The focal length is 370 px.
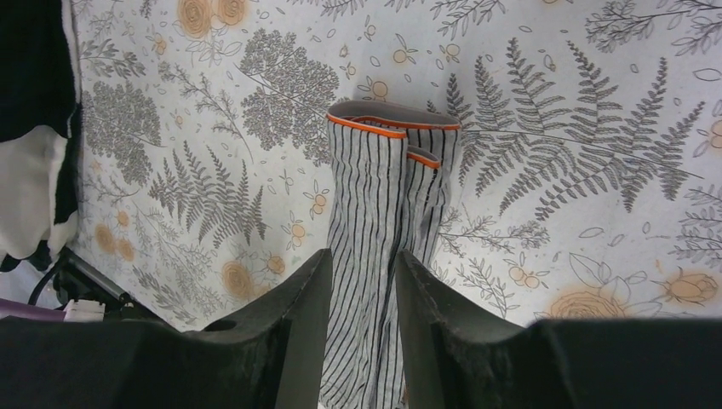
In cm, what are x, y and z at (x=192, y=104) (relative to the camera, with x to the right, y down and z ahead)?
(-15.2, -9.2, 32.4)

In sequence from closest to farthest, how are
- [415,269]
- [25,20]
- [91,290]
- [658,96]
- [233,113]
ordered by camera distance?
[415,269] → [658,96] → [233,113] → [25,20] → [91,290]

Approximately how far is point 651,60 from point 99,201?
523mm

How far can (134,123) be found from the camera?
0.37 m

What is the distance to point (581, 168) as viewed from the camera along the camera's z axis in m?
0.20

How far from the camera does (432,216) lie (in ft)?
0.75

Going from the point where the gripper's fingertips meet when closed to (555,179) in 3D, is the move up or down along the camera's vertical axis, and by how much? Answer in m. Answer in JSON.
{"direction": "up", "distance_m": 0.035}

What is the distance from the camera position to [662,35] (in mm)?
176

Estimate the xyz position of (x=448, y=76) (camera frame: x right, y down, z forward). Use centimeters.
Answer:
(5.1, -8.1, 22.4)

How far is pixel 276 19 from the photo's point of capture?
0.874 ft

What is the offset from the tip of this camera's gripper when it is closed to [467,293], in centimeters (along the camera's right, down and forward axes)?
(7.2, 4.0, 10.4)

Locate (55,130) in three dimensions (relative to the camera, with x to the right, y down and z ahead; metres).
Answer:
(-0.335, -0.085, 0.395)

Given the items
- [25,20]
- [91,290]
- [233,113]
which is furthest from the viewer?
[91,290]

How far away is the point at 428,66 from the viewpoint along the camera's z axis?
22.8 centimetres

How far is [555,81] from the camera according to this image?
0.656 feet

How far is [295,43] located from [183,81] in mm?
124

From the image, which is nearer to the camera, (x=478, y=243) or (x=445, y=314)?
(x=445, y=314)

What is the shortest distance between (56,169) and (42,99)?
0.08 metres

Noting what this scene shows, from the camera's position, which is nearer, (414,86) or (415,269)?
(415,269)

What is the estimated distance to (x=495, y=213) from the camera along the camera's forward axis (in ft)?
0.76

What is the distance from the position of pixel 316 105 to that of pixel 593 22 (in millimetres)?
175

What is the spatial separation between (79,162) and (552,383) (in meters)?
0.53

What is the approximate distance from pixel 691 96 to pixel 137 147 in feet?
1.44

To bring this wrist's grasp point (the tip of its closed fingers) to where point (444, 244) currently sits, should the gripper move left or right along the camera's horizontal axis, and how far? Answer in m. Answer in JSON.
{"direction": "right", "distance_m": 0.055}

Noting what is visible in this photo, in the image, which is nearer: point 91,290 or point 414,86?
point 414,86

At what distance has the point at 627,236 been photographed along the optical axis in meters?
0.20

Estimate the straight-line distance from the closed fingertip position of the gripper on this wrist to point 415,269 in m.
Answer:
0.04
